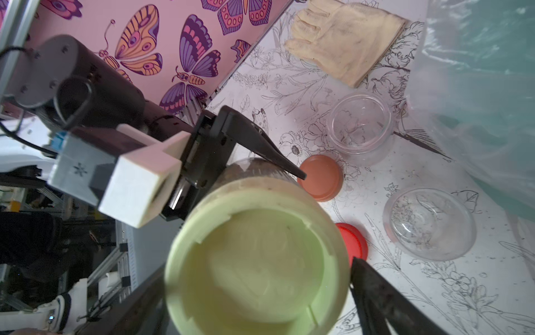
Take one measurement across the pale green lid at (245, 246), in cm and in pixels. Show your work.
Physical span ≈ 7.3 cm
Opposite edges: (171, 246), (345, 246)
Span in the image = 345 − 171 = 174 px
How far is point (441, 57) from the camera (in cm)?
10.2
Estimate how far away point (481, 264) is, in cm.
23.5
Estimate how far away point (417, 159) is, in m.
0.290
